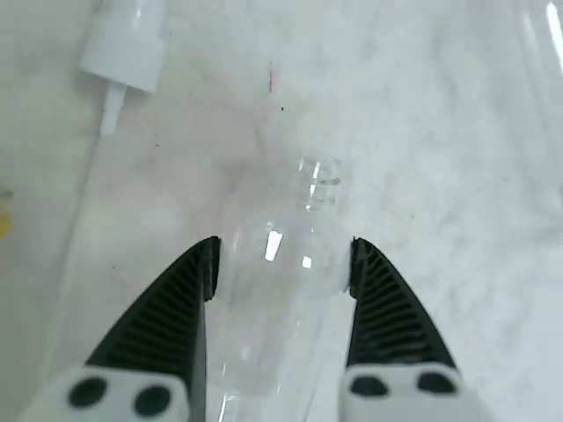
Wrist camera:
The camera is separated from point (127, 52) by 0.137 m.
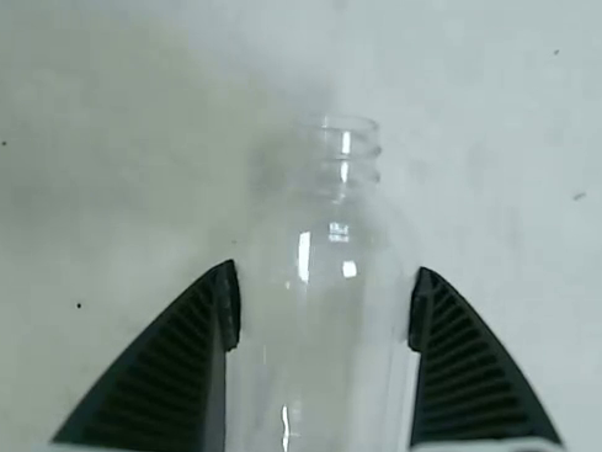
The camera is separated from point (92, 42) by 0.130 m.
